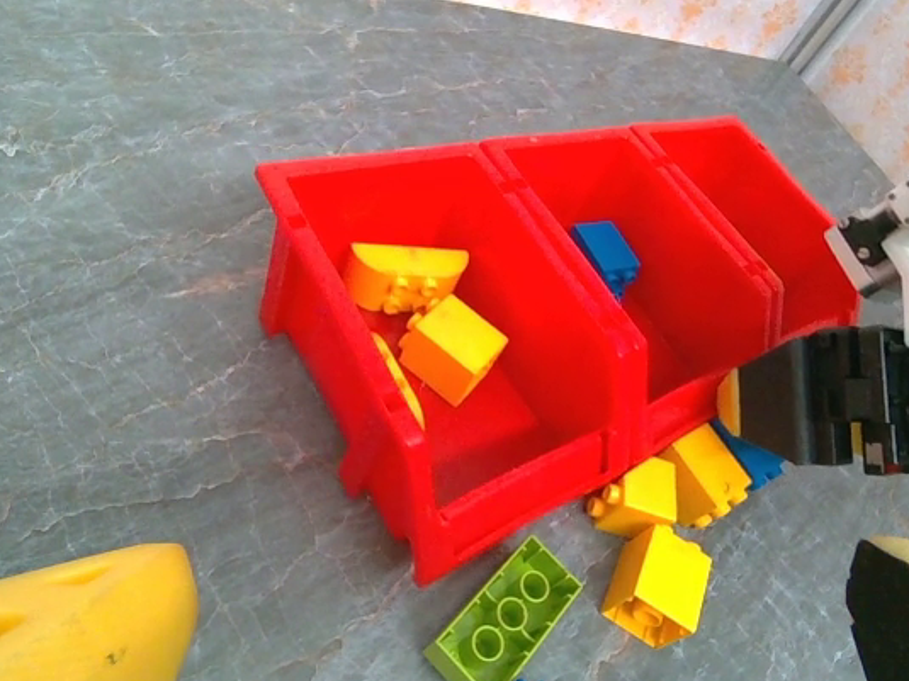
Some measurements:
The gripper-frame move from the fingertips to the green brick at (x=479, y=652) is 14 millimeters to the left, 159 millimeters down and 112 millimeters forward.
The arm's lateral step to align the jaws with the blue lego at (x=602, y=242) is 52 millimeters to the right.
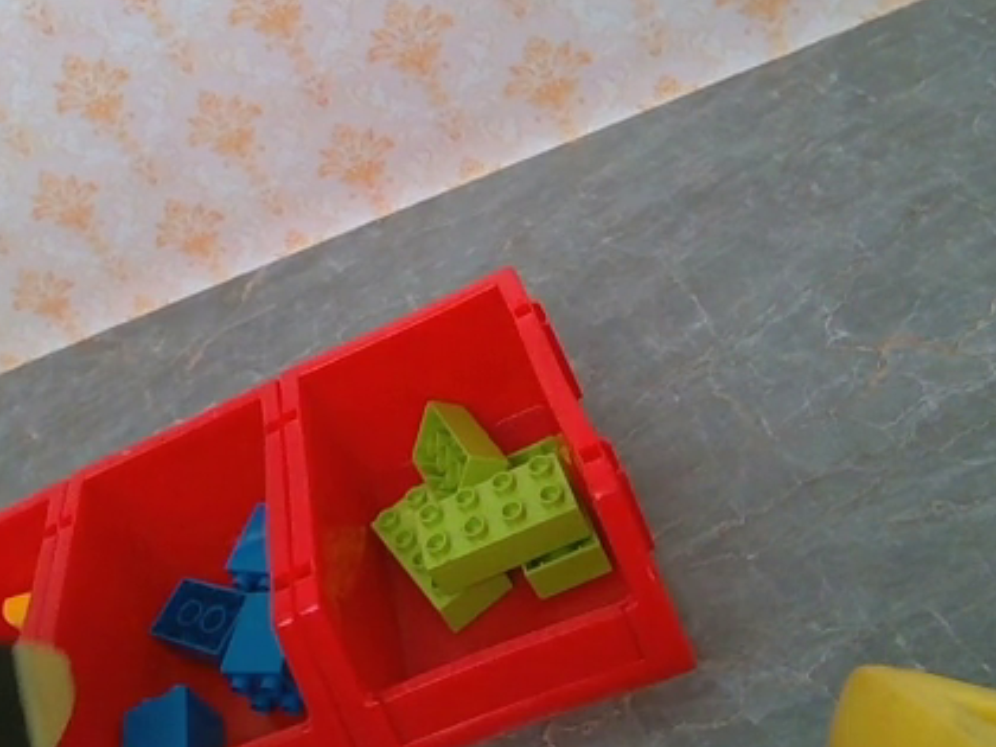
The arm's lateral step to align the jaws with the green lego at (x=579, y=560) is 83 millimeters to the right.
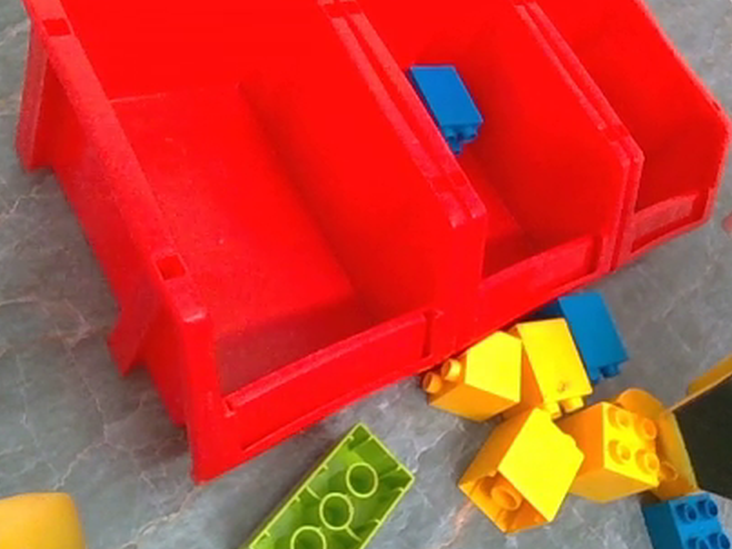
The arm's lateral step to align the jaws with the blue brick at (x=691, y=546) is 125 millimeters to the right.
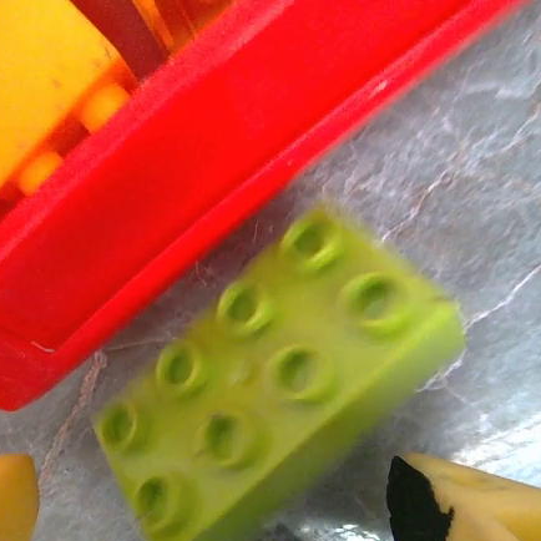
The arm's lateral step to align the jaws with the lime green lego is 20 millimeters to the right.
